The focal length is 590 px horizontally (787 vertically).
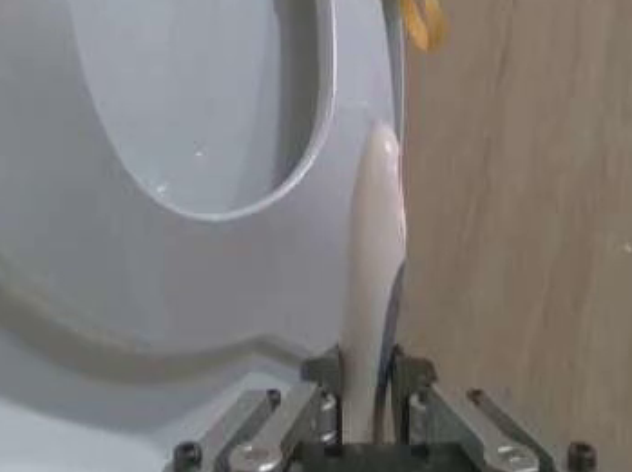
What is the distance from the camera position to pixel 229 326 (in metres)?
0.401

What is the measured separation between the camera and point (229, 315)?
15.68 inches

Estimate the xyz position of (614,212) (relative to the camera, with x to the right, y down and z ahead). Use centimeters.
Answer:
(34.3, -2.1, 66.2)

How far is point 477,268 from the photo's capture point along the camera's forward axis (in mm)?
768

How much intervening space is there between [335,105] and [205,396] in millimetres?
182

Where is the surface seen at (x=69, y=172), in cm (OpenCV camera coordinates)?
(-12.8, -2.6, 31.2)

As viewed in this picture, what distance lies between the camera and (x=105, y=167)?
321 millimetres

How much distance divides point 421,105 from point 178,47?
1.790ft

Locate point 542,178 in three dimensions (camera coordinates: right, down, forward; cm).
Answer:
(28.7, -5.7, 73.6)

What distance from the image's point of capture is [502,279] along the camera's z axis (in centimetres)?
73.7

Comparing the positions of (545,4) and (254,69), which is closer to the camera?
(254,69)

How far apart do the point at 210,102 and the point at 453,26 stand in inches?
22.40

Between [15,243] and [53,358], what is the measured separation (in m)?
0.068

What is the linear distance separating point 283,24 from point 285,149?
3.23 inches

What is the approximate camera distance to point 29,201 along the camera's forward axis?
0.305 meters

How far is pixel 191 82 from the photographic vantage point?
43.6cm

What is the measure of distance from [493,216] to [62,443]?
0.575 meters

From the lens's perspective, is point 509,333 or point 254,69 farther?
point 509,333

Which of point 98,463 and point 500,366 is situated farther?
point 500,366

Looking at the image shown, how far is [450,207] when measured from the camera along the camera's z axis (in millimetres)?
822

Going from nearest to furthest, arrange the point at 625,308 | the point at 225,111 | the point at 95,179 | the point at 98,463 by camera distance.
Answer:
the point at 95,179 < the point at 98,463 < the point at 225,111 < the point at 625,308

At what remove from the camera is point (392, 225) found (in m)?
0.213

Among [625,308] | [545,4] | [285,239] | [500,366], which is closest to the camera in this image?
[285,239]
